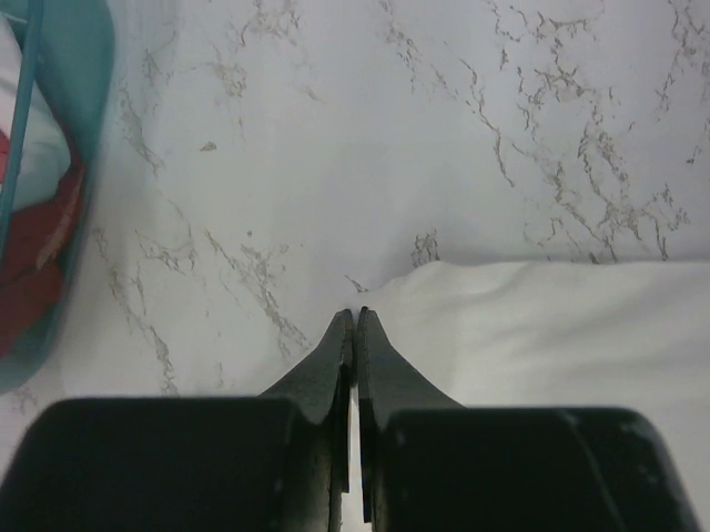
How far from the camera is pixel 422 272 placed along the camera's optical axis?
23.7 centimetres

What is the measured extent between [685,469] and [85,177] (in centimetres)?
39.4

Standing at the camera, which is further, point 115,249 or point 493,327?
point 115,249

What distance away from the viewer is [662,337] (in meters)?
0.20

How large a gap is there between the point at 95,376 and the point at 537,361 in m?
0.31

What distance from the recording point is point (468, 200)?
0.741 feet

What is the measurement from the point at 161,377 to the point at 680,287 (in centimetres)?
31.2

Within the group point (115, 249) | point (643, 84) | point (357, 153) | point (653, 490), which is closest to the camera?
point (653, 490)

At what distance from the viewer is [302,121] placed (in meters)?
0.25

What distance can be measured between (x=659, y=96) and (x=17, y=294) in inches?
14.47

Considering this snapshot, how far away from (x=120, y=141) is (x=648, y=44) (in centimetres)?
31.4

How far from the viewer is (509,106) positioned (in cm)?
21.6

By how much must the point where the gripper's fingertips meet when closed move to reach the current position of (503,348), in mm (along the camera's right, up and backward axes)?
(75, -23, -76)

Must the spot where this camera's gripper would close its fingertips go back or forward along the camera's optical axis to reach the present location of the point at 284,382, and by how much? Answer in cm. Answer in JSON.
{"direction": "back", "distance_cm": 6.3}

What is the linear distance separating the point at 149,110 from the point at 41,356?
20.0cm

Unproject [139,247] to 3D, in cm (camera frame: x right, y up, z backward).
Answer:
(-15.4, 1.4, -30.0)

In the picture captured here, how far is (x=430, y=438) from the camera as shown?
32mm

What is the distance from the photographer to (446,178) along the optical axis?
0.23 metres

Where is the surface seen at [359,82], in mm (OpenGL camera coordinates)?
(-1, 103, -240)

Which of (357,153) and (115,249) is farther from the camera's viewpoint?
(115,249)

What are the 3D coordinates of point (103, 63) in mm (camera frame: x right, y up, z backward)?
(-175, 139, -292)

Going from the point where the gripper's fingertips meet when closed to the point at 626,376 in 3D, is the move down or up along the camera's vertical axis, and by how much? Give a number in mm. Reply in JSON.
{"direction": "down", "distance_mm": 34}

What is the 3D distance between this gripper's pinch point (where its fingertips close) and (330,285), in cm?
10.7

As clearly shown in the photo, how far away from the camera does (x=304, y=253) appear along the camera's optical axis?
10.19 inches

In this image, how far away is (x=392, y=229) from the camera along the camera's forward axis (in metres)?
0.24

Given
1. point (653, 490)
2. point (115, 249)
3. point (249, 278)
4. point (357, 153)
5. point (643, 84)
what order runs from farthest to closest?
point (115, 249) > point (249, 278) > point (357, 153) > point (643, 84) > point (653, 490)

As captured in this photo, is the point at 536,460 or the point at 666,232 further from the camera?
the point at 666,232
